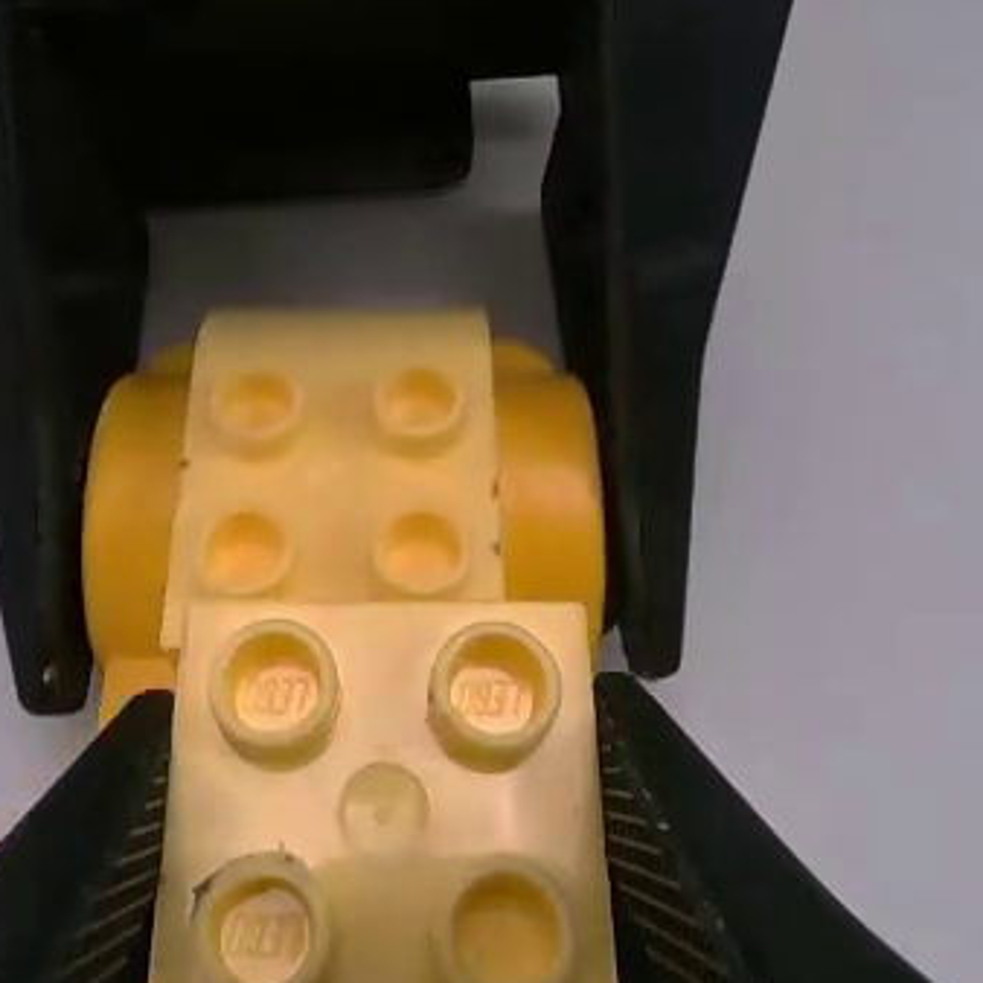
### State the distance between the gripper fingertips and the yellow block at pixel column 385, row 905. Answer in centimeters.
1.3 centimeters

